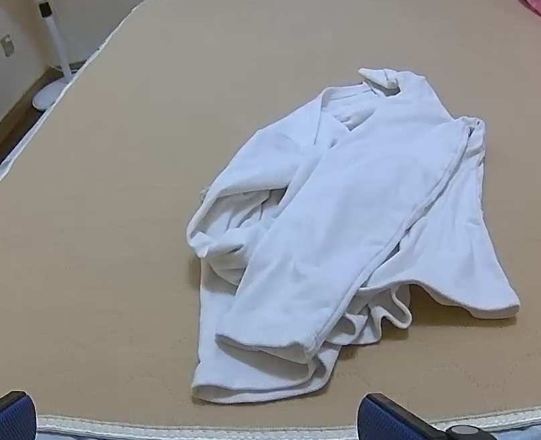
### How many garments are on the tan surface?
There is one garment on it.

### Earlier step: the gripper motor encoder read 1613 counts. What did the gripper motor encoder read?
1613 counts

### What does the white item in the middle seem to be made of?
It seems to be made of soft fabric.

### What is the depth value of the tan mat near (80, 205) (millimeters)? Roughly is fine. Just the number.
639

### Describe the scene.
A crumpled white garment lies on a flat tan surface with a pale edge. Dark gripper parts show at the bottom of the view. A white stand with a round base is on the floor at the upper left.

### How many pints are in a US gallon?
8 pints

